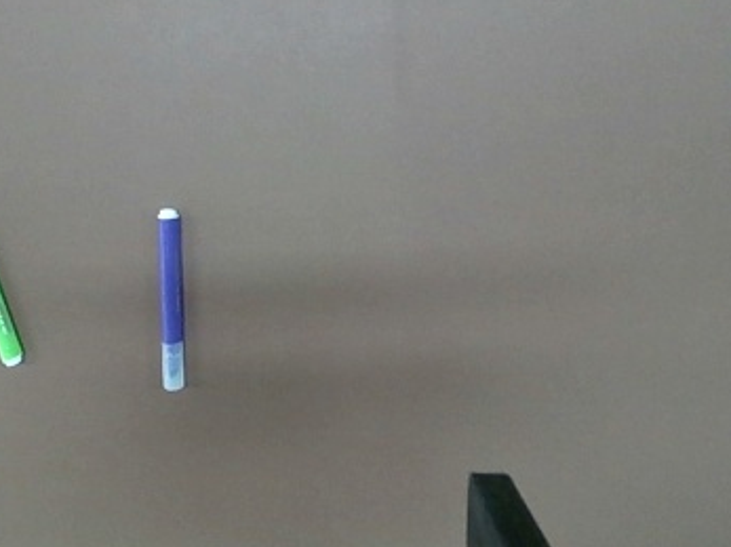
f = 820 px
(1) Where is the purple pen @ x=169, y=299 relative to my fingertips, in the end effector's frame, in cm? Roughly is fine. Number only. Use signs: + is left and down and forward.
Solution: [7, 6, 42]
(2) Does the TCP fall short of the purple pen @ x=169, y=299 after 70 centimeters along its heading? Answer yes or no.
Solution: no
